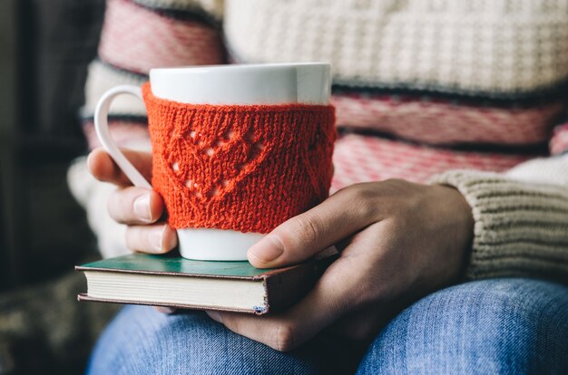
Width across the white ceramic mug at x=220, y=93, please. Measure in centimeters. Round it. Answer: 10 centimetres.
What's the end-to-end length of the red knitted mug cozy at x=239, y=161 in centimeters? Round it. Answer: 9 centimetres.
